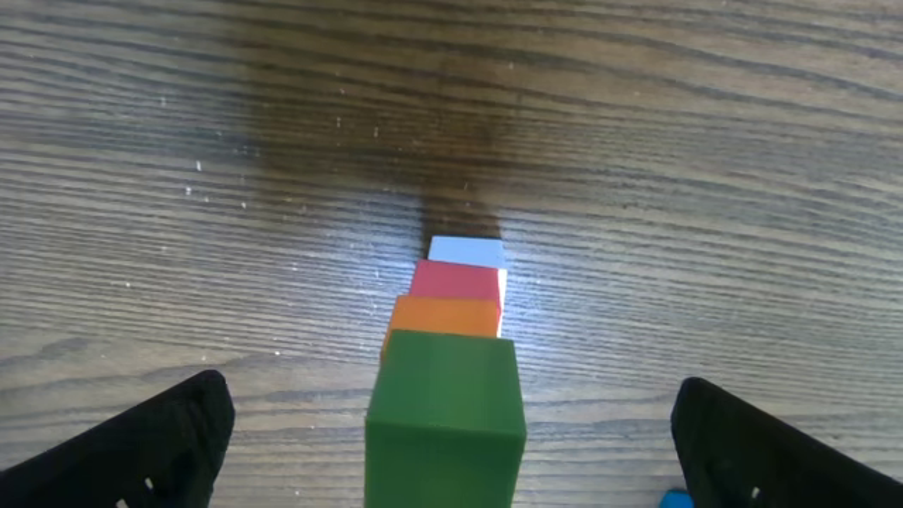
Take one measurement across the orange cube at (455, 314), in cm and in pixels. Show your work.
Physical size ≈ 2.7 cm
Opposite edges: (390, 324), (496, 309)
Size in pixels = √((496 - 390)² + (324 - 309)²) = 107 px
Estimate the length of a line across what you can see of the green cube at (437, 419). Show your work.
Physical size ≈ 2.6 cm
Opposite edges: (367, 419), (522, 419)
Size in pixels = 522 - 367 = 155 px
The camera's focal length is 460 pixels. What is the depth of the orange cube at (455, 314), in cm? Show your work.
Distance from the camera = focal length × physical size / size in pixels = 460 × 2.7 / 107 = 11.6 cm
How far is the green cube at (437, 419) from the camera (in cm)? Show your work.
Distance from the camera = focal length × physical size / size in pixels = 460 × 2.6 / 155 = 7.7 cm
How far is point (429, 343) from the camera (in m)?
0.095
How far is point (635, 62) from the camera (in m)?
0.145
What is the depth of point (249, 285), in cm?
18.3
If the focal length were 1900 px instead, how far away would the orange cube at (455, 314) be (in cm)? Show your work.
Distance from the camera = focal length × physical size / size in pixels = 1900 × 2.7 / 107 = 47.9 cm
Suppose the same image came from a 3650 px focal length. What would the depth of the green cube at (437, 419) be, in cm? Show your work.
Distance from the camera = focal length × physical size / size in pixels = 3650 × 2.6 / 155 = 61.2 cm
